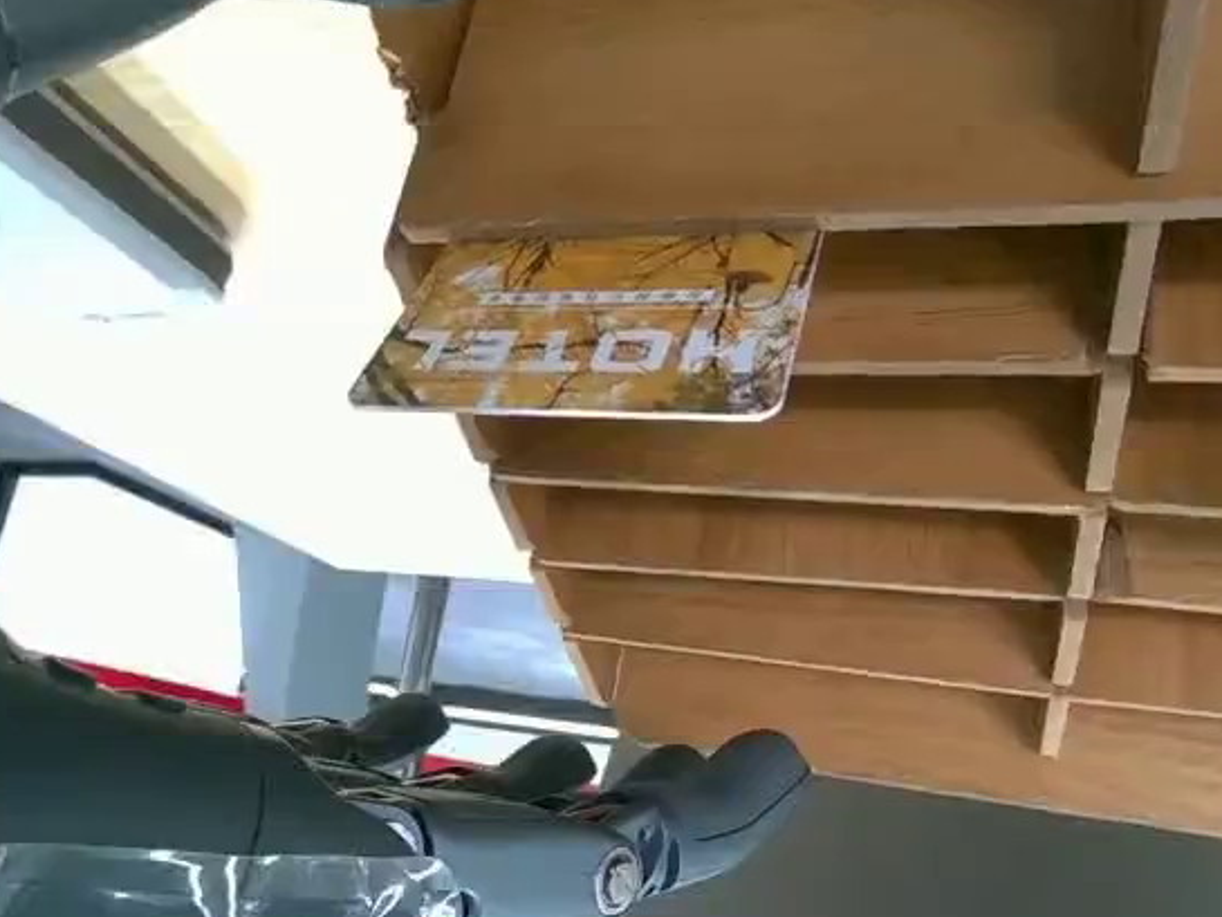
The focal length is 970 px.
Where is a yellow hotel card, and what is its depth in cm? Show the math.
Pixel: (593, 353)
Opposite edges: (397, 325), (801, 325)
Size in pixels = 801 − 397 = 404 px
Physical size ≈ 5.3 cm
Depth = focal length × physical size ÷ size in pixels = 970 × 5.3 ÷ 404 = 12.7 cm
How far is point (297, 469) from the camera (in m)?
0.544
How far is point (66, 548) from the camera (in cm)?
330.0
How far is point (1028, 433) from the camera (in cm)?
15.3
